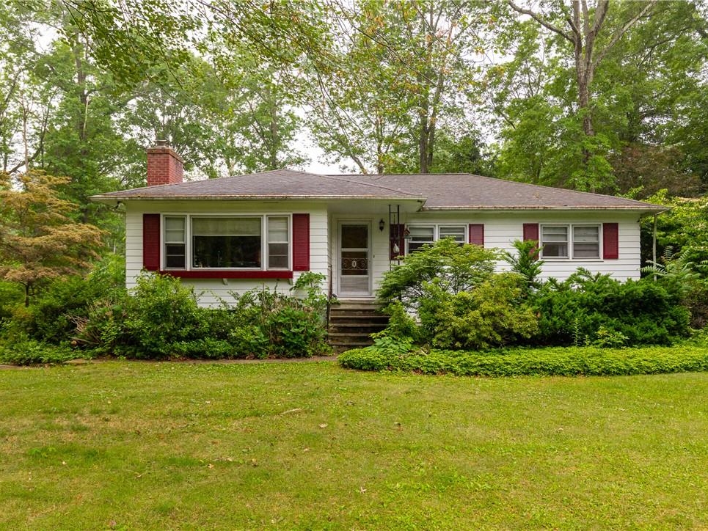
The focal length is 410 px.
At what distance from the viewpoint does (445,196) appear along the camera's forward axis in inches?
488

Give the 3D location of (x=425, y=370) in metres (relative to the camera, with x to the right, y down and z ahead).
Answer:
(1.22, 1.79, 6.97)

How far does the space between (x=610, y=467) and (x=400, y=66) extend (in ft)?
16.3

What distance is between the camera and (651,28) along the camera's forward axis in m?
19.4

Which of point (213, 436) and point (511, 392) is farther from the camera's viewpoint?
point (511, 392)

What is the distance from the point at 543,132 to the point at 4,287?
2208 cm

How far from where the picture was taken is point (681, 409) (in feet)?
16.1

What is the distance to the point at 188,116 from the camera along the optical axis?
79.0ft

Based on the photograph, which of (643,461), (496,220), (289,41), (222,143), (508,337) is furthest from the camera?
(222,143)

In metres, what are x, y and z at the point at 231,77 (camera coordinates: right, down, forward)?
(-1.75, -2.69, 5.92)

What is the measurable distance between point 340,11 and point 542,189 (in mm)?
9733

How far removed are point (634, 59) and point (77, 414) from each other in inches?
1029

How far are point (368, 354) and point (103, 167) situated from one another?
20.6 meters

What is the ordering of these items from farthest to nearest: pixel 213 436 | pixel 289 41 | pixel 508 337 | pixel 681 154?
1. pixel 681 154
2. pixel 508 337
3. pixel 289 41
4. pixel 213 436

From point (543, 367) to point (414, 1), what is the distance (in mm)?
5825

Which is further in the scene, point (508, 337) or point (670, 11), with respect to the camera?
point (670, 11)

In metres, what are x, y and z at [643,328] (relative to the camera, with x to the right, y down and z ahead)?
(5.95, 1.29, 8.32)

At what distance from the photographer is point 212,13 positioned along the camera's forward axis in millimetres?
5190

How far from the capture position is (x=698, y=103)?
1744 cm

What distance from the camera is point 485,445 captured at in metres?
3.86

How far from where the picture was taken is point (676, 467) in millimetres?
3364

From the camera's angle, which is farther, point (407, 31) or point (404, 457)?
point (407, 31)

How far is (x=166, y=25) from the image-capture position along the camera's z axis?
524cm
